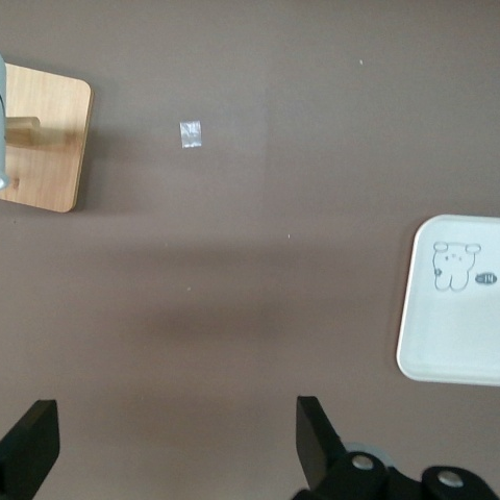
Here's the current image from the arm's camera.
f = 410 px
Operator: Fingertips: closer than 75 cm to the small pale scrap?
Options: No | Yes
Robot: Yes
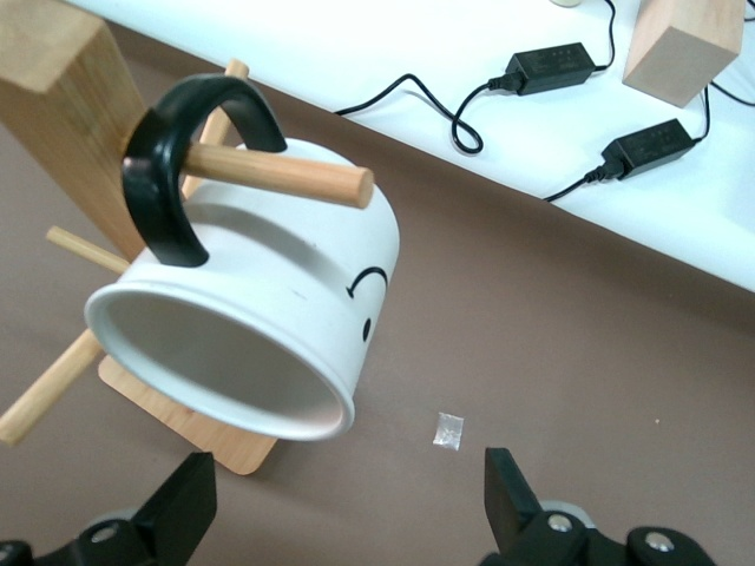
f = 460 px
Operator: Fingertips: closer than 40 cm to the small pale scrap?
Options: No | Yes
Robot: Yes
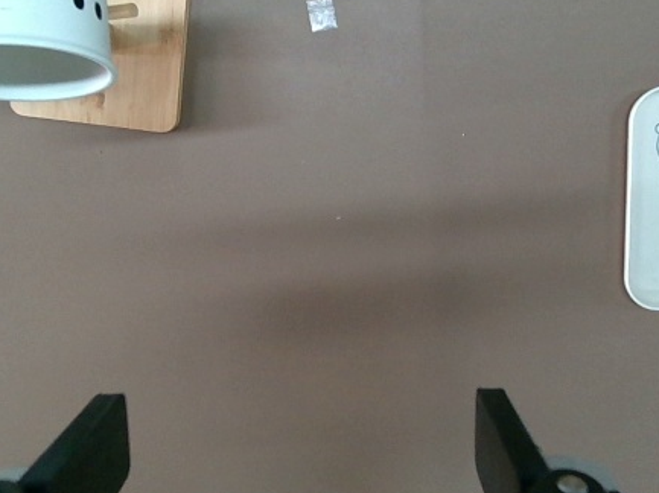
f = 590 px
Operator: Fingertips: closer than 40 cm to the mug?
Options: Yes | No
Robot: Yes
